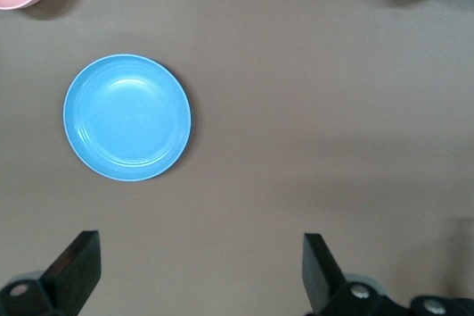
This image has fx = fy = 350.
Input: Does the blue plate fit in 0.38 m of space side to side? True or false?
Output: true
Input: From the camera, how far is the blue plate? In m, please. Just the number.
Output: 0.548
